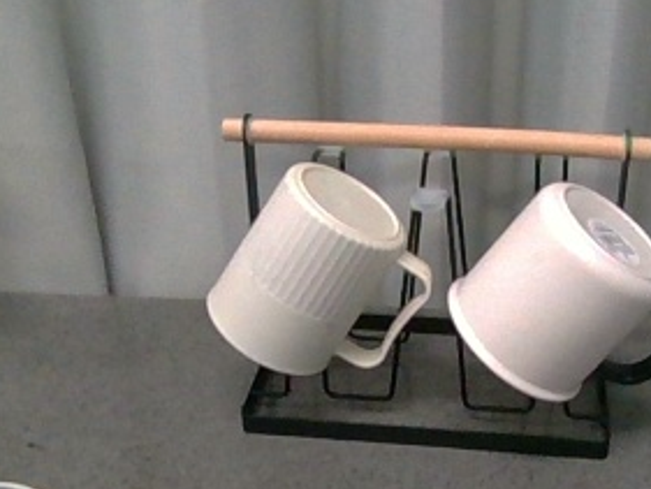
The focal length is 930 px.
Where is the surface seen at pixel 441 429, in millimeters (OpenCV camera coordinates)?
(70, 112, 546)

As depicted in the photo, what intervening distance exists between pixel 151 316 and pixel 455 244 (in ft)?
0.822

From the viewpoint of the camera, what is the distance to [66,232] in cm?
71.9

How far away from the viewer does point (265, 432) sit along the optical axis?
1.867 ft

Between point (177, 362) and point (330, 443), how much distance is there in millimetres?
144

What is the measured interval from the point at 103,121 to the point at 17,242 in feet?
0.395

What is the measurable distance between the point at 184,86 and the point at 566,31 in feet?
0.862

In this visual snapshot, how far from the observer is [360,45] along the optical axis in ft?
2.128

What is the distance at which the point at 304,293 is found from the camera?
0.499 metres

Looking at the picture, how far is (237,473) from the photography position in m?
0.535

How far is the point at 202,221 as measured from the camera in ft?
2.284

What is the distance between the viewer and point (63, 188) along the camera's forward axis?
0.702 m

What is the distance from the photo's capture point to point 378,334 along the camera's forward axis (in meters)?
0.651

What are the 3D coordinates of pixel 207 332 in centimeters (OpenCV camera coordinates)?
(-8.5, 6.6, 68.4)

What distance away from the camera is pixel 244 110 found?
25.49 inches

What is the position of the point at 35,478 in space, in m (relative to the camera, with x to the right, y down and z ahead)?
(-0.168, 0.137, 0.542)
